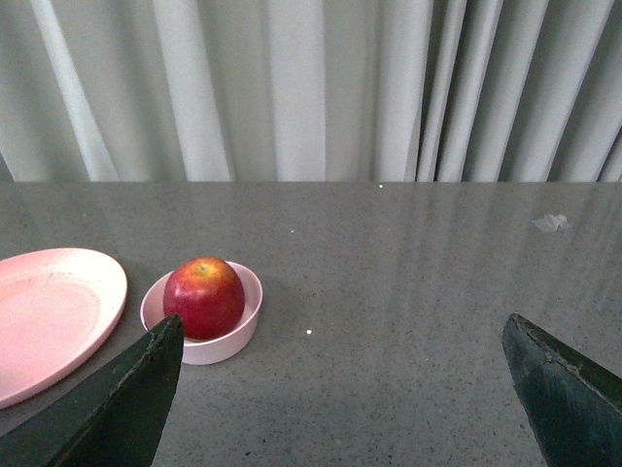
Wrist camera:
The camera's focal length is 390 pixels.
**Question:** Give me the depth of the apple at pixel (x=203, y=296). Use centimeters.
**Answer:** ~34.8 cm

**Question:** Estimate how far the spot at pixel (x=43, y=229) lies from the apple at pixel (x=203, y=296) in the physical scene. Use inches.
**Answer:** ~15.5 in

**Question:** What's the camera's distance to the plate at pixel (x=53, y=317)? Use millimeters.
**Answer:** ~421 mm

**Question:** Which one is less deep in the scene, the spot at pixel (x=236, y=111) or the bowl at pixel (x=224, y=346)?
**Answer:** the bowl at pixel (x=224, y=346)

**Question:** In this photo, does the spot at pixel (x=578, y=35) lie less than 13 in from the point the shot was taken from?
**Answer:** no

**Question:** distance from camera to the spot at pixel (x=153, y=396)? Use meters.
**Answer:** ~0.084 m

